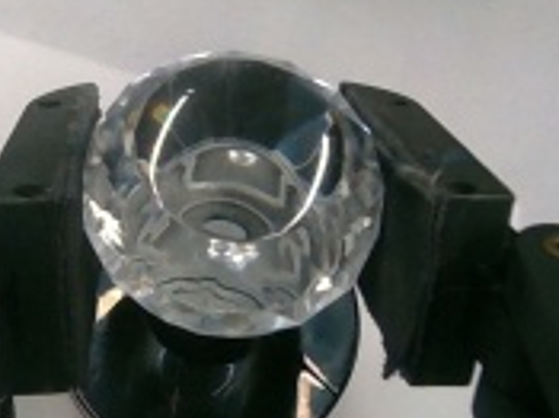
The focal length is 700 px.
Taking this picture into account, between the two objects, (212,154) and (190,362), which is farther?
(190,362)

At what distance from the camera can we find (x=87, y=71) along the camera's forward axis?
17.3 centimetres

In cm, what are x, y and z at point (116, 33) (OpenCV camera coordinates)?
(-4.4, -4.7, 18.0)

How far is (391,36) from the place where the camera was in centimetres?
19.7

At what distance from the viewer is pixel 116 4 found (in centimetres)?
18.4

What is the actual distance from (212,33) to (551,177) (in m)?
0.10

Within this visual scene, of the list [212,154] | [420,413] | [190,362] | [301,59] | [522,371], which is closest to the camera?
[522,371]

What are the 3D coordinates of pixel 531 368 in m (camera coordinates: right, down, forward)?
(0.026, 0.016, 0.076)

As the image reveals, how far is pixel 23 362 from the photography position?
0.08 metres

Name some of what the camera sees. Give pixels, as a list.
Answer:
- clear faceted knob (231, 189)

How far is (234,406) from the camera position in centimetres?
12.5

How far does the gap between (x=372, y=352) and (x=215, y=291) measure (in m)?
0.07

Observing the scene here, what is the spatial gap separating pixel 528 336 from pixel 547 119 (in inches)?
5.18

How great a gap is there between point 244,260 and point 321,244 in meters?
0.01

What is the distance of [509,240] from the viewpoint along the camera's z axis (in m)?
0.09

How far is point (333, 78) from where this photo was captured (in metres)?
0.19

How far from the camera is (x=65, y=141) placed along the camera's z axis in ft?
0.30

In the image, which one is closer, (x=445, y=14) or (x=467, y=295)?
(x=467, y=295)
